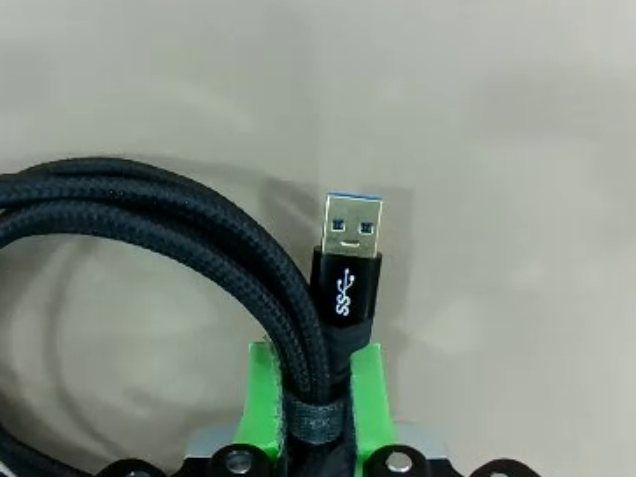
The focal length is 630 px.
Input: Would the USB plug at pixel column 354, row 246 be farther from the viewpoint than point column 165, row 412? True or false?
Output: False
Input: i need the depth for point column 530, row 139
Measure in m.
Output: Roughly 0.148 m
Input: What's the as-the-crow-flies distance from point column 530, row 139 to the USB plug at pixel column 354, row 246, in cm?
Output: Roughly 5.4 cm
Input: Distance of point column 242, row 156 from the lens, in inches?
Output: Roughly 5.9 in
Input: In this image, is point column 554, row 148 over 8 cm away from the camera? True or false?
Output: True
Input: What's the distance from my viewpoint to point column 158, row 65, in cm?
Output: Roughly 14.4 cm
